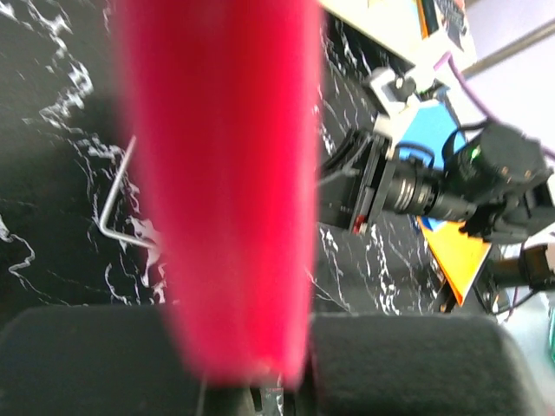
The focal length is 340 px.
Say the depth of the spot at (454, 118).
around 84.8 cm

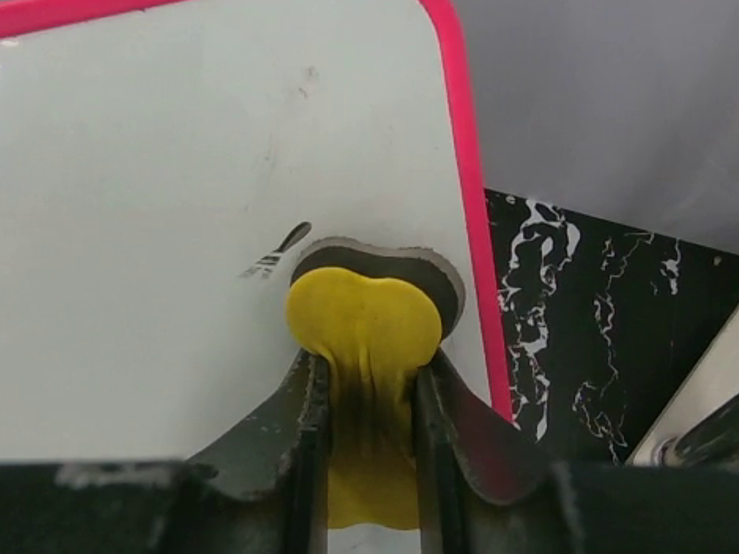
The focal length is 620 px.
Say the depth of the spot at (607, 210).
around 39.4 cm

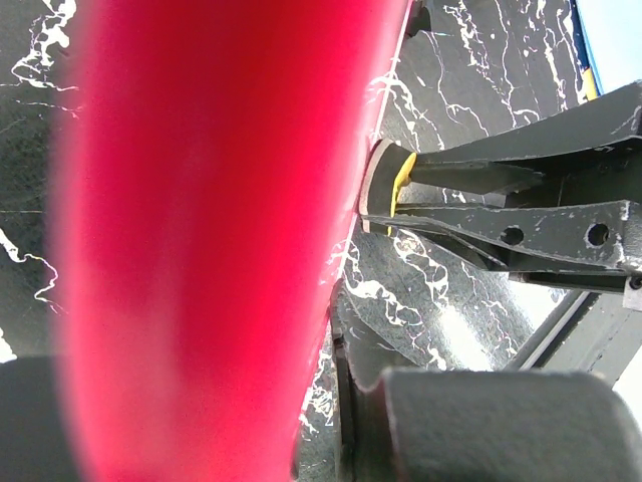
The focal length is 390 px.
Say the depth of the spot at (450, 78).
around 34.7 cm

